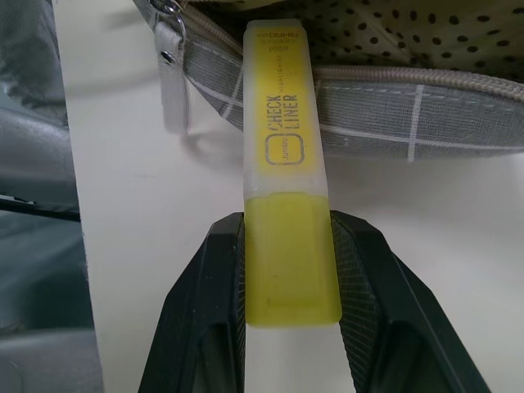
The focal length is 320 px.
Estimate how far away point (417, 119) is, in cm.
10.7
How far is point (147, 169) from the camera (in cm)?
17.5
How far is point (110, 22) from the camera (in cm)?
21.0
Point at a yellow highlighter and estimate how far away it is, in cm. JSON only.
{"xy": [291, 284], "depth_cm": 7.8}
